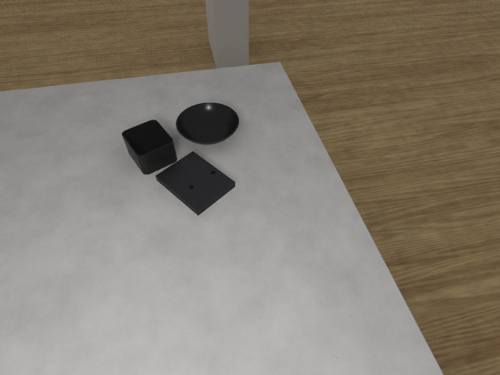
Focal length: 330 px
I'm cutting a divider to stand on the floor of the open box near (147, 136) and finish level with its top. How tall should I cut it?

1.5 inches

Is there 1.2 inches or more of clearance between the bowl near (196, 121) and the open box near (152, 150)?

No

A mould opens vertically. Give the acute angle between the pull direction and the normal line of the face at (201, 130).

0 deg

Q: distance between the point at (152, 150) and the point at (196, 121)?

3.8 inches

